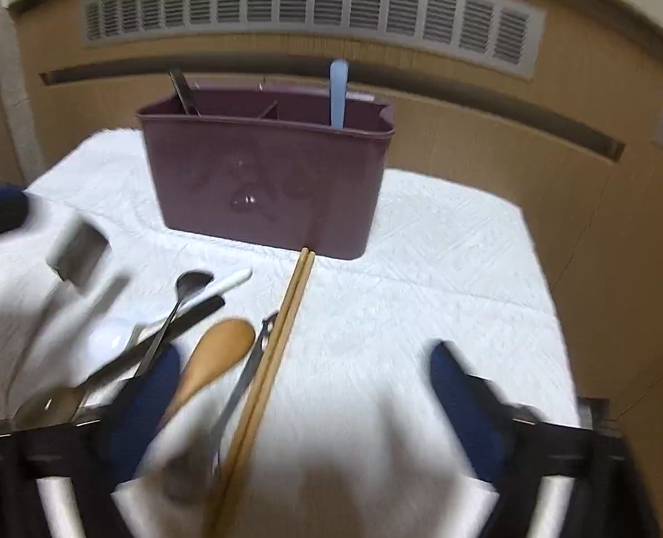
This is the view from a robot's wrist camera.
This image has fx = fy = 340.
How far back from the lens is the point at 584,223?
36.1 cm
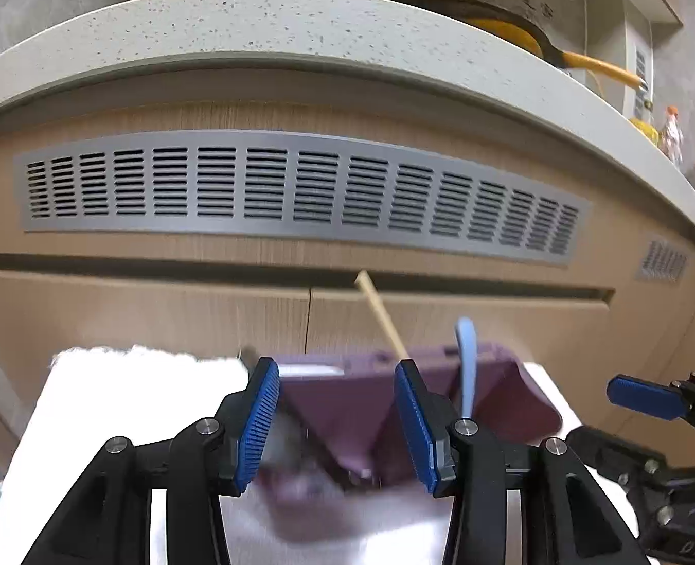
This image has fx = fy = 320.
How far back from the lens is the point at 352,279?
28.3 cm
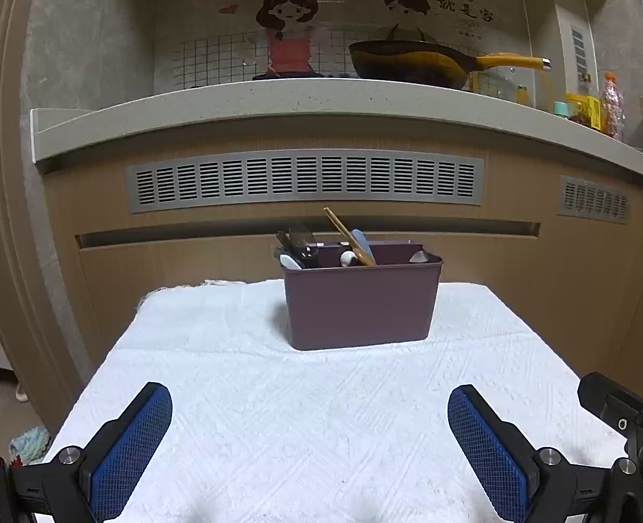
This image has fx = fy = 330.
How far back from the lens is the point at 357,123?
46.5 cm
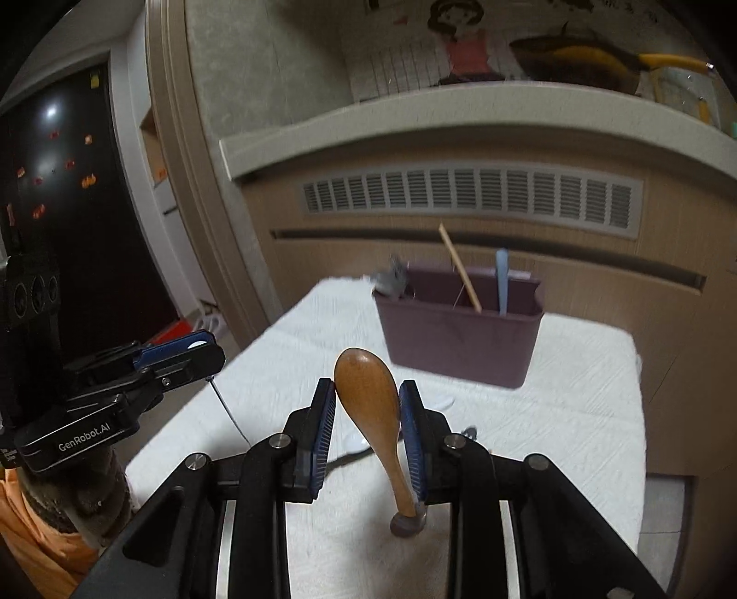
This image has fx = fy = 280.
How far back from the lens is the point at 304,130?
40.7 cm
